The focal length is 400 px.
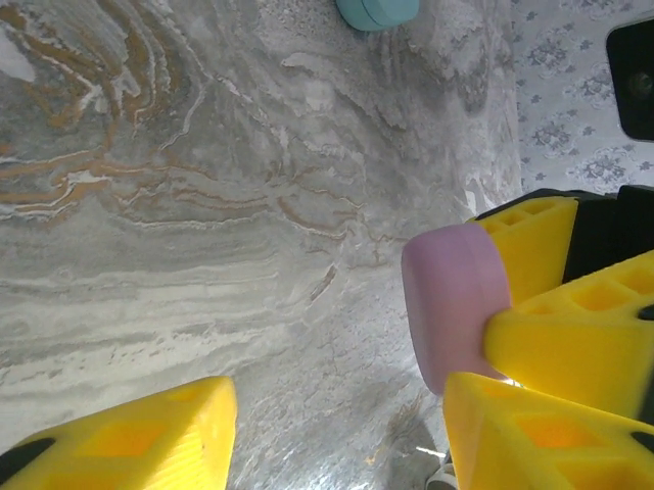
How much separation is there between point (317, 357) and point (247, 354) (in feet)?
0.15

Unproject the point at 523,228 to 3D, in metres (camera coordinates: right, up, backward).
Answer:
(0.072, 0.007, -0.151)

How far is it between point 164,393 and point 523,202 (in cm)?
15.2

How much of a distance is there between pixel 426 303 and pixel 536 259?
0.07 meters

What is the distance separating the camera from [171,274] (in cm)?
13.3

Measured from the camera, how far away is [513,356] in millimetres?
110

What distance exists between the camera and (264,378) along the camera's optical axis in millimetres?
166

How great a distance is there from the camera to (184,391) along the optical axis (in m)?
0.08

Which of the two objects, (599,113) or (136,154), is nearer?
(136,154)

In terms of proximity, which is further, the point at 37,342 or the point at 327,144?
the point at 327,144

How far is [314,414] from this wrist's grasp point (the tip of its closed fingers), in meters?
0.11

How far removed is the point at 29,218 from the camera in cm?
10.1

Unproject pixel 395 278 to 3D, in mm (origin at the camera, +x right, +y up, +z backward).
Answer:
(41, -21, -260)

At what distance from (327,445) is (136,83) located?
0.18 metres

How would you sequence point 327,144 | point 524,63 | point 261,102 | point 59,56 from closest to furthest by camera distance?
point 59,56
point 261,102
point 327,144
point 524,63

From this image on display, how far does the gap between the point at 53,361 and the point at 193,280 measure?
0.05m

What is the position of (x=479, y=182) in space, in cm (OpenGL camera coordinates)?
(15.0, 6.4, -40.5)

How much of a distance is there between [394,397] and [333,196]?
14.0cm

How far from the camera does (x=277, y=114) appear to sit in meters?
0.17

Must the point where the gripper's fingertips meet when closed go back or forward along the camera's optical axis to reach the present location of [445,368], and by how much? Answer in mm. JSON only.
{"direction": "forward", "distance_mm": 27}

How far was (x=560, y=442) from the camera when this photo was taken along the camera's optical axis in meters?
0.07

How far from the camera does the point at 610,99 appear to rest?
1.774 ft

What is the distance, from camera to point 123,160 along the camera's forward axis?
0.12m

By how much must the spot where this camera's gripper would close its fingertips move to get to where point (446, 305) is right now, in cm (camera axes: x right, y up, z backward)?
(3.1, 1.8, -2.2)

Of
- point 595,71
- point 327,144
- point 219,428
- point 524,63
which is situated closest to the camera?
point 219,428

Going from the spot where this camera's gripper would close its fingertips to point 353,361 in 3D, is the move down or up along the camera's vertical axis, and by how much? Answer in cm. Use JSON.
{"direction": "down", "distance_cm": 2.9}

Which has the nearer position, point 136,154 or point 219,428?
point 219,428
